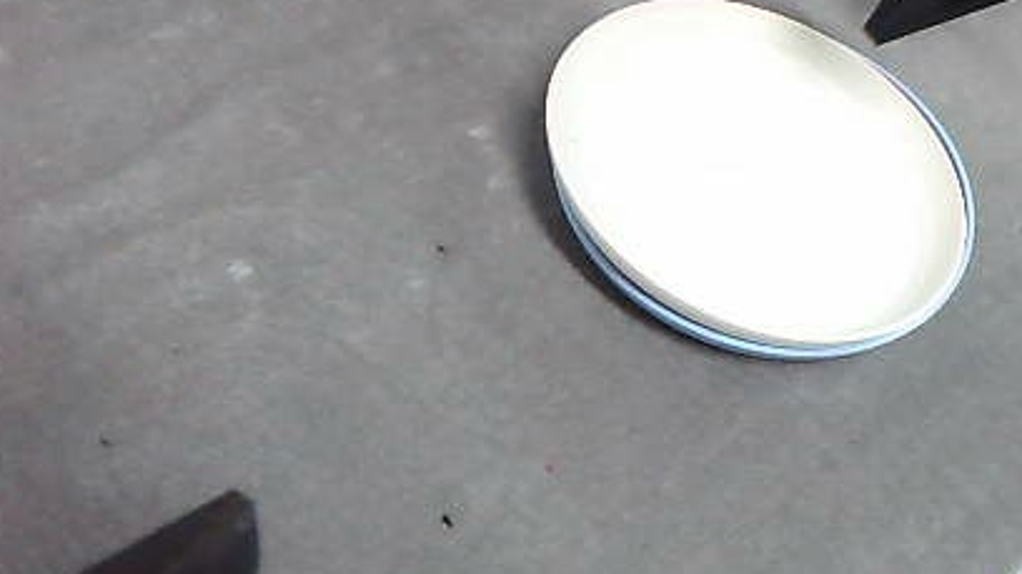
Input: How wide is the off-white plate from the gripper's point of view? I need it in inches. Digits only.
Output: 8.0
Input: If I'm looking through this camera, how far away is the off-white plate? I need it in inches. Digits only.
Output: 21.2
